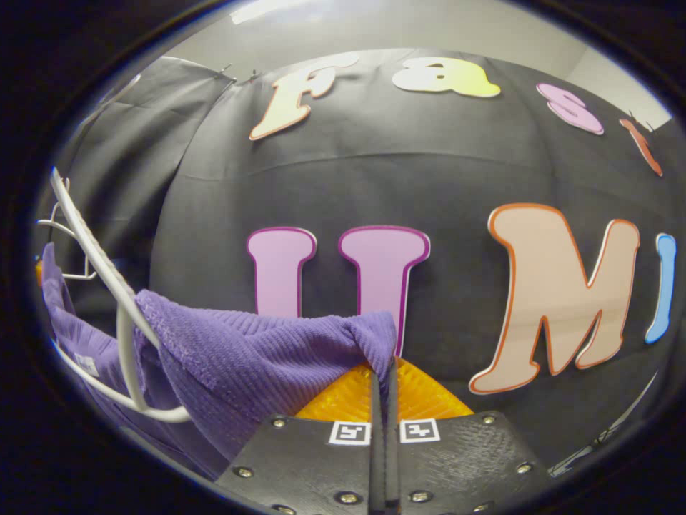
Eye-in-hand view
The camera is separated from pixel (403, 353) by 0.27 meters.
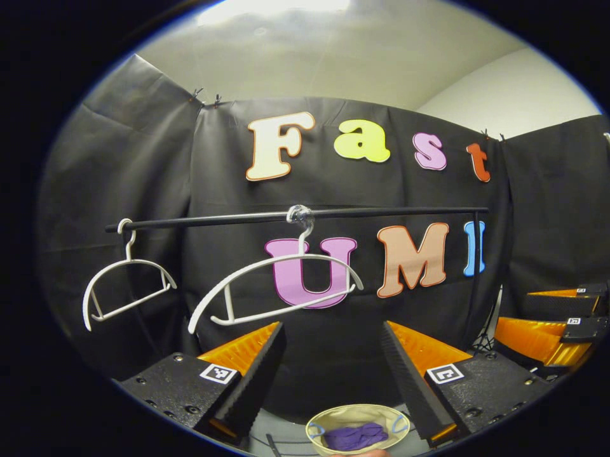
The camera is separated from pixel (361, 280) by 0.67 meters.
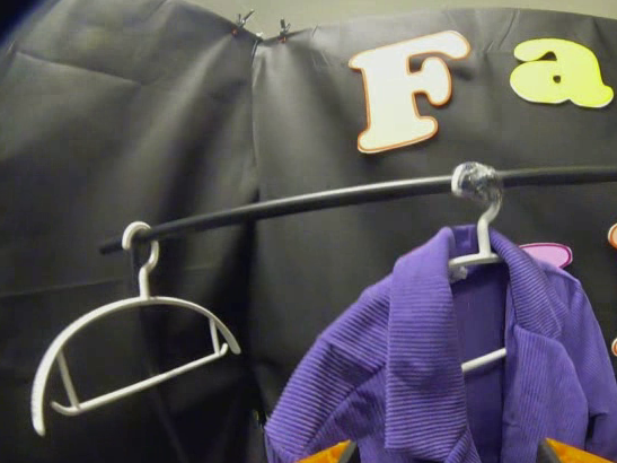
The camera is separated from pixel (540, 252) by 0.52 meters.
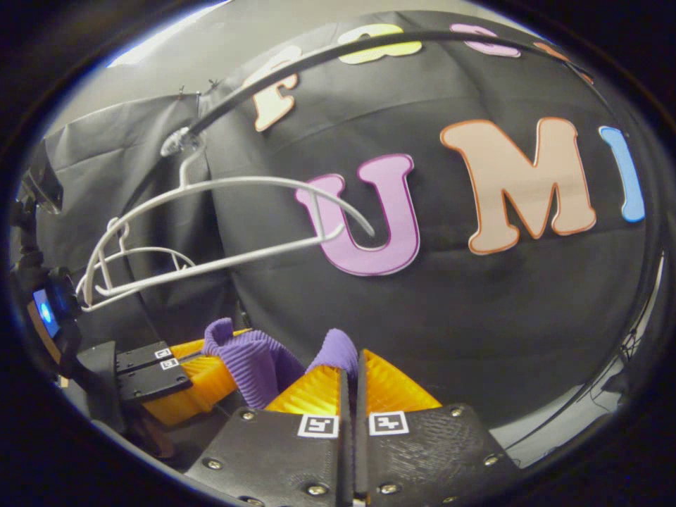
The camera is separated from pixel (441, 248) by 0.43 meters.
